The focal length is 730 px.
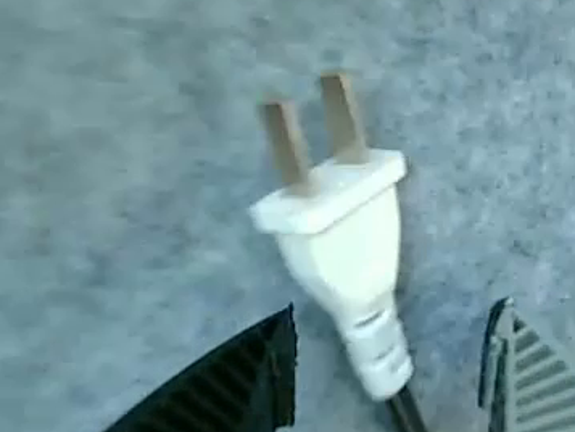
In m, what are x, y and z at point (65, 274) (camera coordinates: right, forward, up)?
(-0.038, 0.129, -0.010)

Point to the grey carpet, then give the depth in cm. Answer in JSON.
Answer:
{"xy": [29, 39], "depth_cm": 11.9}

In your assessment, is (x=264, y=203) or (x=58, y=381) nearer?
(x=264, y=203)

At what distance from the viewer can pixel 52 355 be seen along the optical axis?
134 mm

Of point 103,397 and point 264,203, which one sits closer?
point 264,203

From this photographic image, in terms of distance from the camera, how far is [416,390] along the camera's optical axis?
12.6 cm

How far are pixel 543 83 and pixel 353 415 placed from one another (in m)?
0.065

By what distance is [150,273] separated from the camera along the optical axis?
126 millimetres

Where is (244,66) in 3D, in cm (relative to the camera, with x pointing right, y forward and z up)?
(-0.7, 11.5, 2.3)

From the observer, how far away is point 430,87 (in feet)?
0.364

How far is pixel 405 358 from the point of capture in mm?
119

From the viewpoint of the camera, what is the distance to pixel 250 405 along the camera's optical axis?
0.106 m

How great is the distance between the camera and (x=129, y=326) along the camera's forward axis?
13.0 cm

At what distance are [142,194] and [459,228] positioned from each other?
0.053m

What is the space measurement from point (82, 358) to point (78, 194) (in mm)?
31

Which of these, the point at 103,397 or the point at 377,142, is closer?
the point at 377,142

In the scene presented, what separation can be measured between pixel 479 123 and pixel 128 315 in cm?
6.8

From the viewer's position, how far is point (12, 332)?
13.4cm
